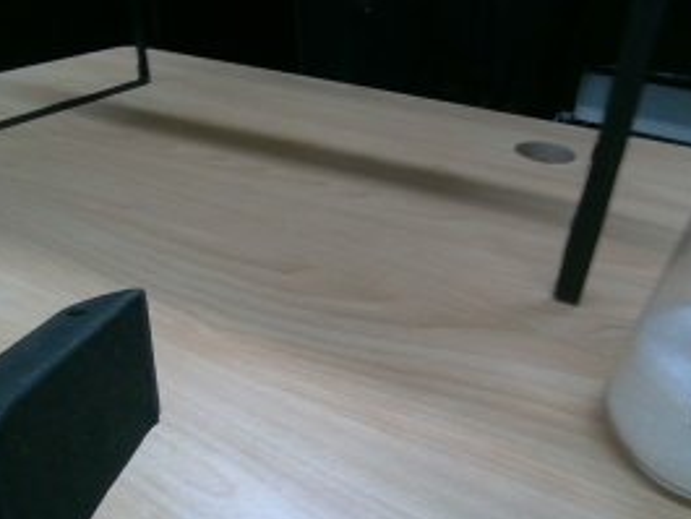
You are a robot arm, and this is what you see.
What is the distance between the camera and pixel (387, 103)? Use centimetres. 61.6 centimetres from the camera.
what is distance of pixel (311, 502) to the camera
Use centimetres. Around 20.1 centimetres.
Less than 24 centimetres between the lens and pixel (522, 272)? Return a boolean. false
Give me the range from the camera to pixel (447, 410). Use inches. 9.5 inches.
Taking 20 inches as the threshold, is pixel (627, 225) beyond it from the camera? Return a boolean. false
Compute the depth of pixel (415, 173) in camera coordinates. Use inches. Around 17.9 inches.
